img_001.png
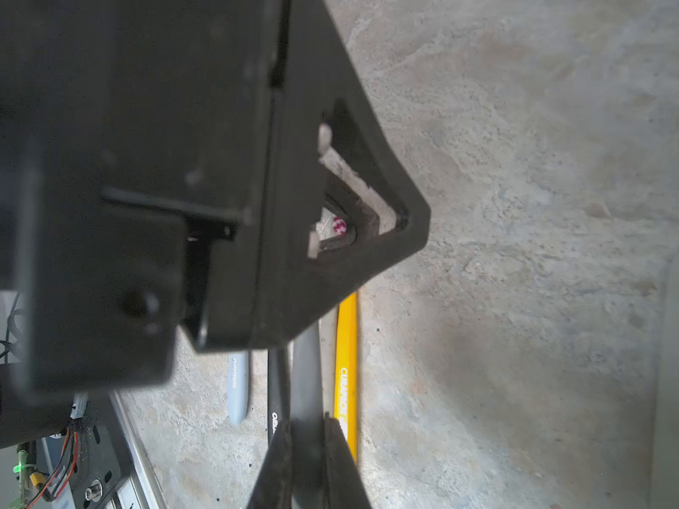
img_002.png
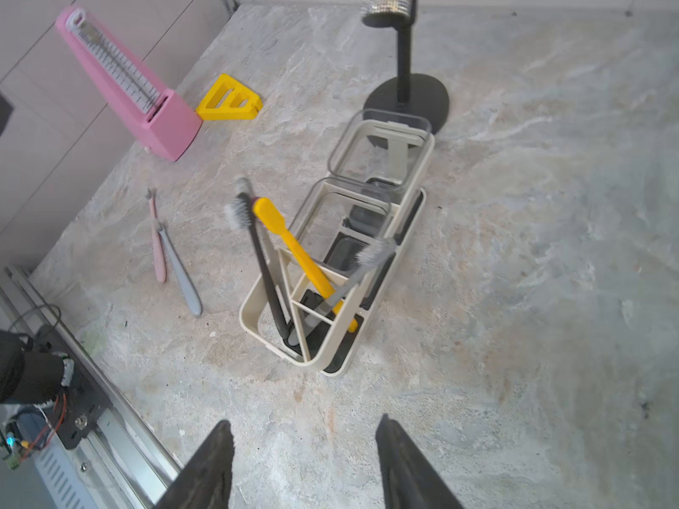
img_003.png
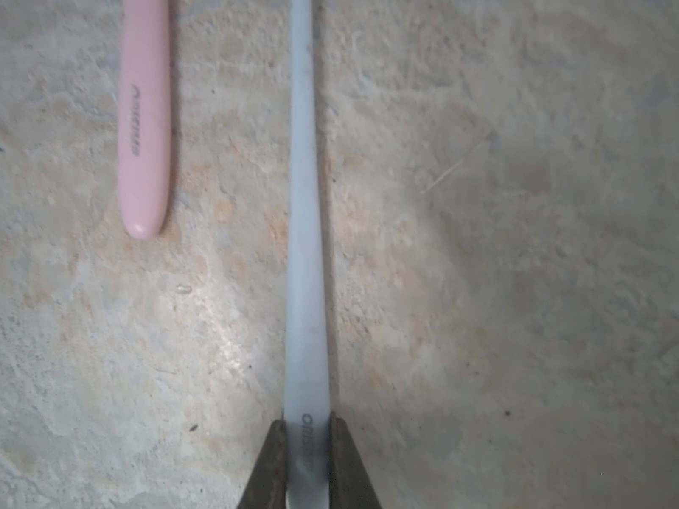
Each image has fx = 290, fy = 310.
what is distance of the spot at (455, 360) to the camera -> 98 mm
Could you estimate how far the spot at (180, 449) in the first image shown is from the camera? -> 201 mm
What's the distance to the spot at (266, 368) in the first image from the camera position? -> 189 mm
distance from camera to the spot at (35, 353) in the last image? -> 89 mm
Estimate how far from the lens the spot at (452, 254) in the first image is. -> 166 mm
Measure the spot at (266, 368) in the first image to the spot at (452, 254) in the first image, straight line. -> 135 mm
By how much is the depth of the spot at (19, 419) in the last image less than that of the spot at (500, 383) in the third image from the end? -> 57 mm
